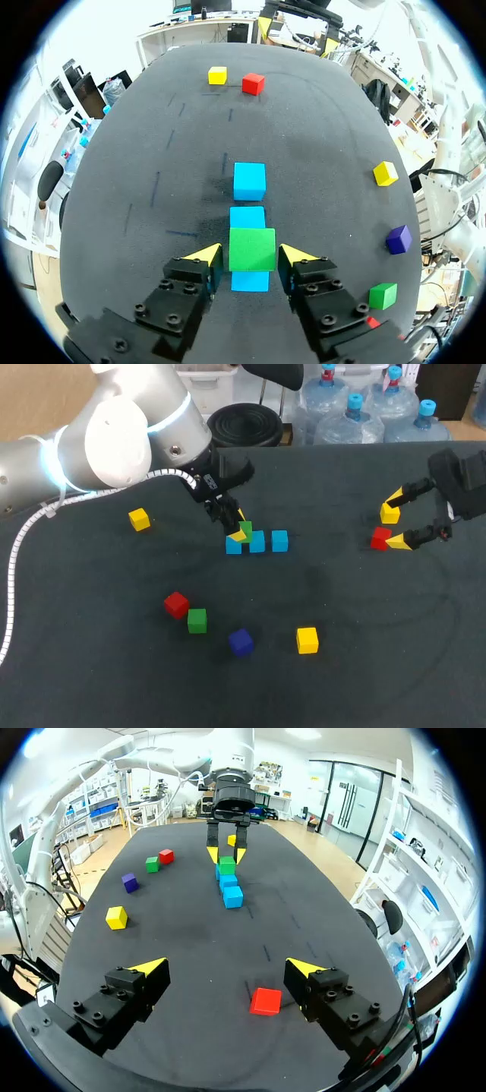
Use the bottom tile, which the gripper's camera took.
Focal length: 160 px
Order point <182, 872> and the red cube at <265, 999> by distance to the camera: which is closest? The red cube at <265, 999>.
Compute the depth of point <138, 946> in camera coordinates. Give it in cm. 22.3 cm.
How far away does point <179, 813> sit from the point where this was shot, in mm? 3321 mm.
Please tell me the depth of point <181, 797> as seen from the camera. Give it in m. 3.232 m.
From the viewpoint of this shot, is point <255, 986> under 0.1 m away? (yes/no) No.
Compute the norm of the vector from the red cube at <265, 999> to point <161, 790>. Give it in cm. 248.4 cm.
